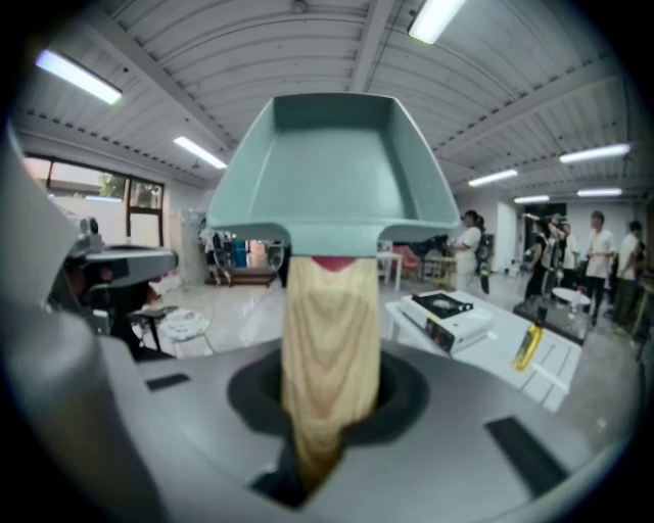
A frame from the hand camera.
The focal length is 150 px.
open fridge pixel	Not visible.
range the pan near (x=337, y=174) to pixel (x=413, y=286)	12.2 feet.
